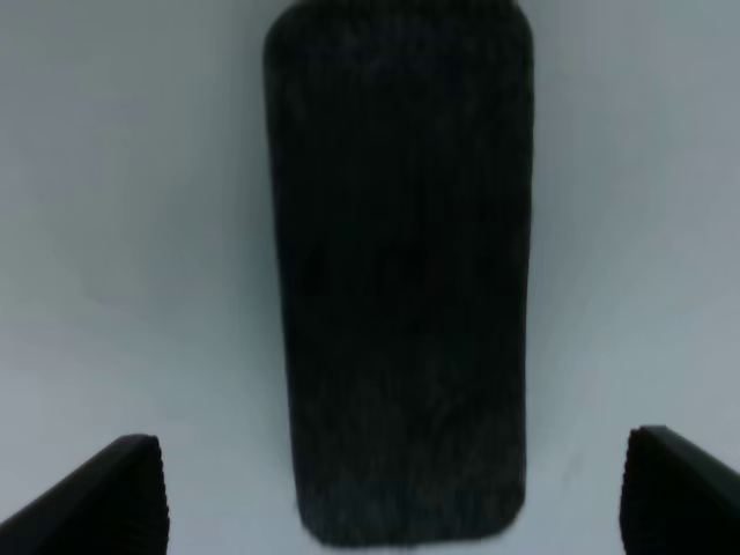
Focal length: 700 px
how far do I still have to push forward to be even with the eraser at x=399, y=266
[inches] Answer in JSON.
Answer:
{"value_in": 1.2}
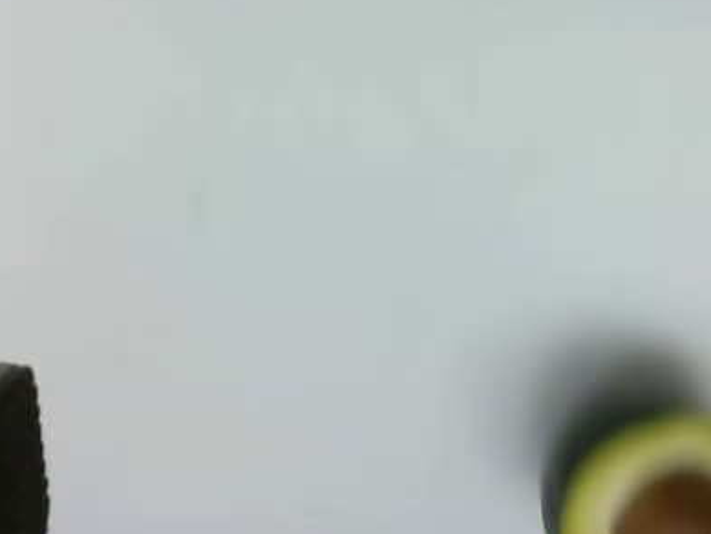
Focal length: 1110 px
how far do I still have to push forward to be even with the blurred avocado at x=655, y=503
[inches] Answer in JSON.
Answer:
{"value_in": 5.2}
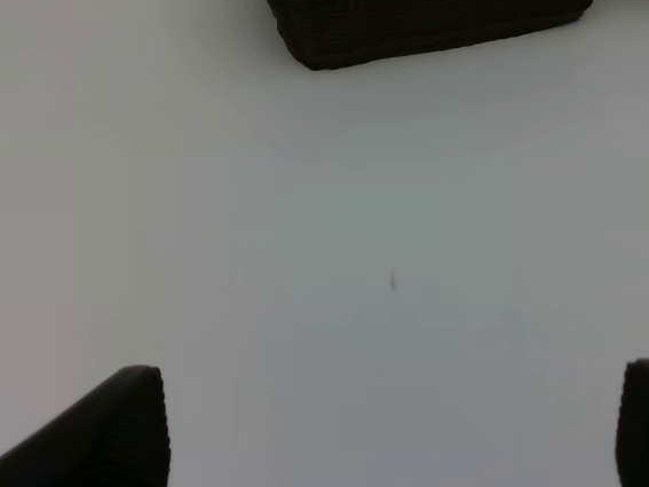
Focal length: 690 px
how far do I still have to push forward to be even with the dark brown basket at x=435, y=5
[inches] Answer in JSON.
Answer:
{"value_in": 15.6}
